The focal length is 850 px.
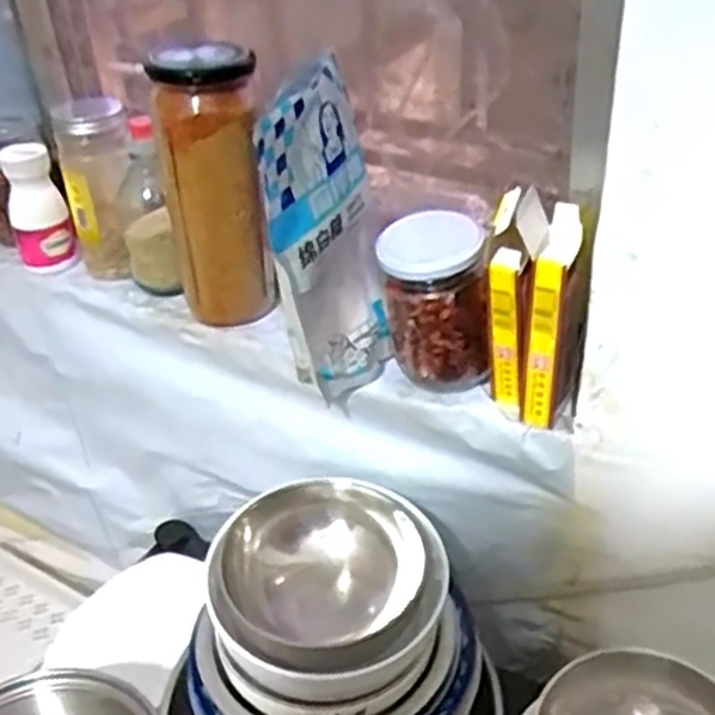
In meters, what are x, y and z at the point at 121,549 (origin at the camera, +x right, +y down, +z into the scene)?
(-0.251, 0.205, 0.909)

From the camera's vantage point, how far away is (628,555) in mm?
583

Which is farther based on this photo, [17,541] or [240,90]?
[17,541]

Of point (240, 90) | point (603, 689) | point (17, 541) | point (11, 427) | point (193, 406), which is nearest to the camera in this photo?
point (603, 689)

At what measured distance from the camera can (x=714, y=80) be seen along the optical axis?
1.380 feet

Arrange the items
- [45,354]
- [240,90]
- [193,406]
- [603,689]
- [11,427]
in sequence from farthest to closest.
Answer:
1. [11,427]
2. [45,354]
3. [193,406]
4. [240,90]
5. [603,689]

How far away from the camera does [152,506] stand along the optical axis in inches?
32.87

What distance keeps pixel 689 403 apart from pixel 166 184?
411 millimetres

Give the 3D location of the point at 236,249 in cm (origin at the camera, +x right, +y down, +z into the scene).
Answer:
(-9.3, -8.4, 65.5)

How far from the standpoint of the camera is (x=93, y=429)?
2.662 ft

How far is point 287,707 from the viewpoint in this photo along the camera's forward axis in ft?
1.775

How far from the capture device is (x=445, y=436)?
2.013 feet

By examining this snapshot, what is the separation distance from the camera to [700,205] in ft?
1.489

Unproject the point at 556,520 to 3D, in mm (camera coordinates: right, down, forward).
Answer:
(142, 116, 604)

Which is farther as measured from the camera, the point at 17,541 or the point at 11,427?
the point at 17,541

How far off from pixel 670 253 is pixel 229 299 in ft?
1.154

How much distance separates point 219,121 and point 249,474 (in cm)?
30.4

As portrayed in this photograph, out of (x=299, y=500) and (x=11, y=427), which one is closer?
(x=299, y=500)

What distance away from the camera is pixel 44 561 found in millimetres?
1046

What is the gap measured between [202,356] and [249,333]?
44mm

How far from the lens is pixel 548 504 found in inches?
23.66

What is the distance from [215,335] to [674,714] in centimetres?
41.5

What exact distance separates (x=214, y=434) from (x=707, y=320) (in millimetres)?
411
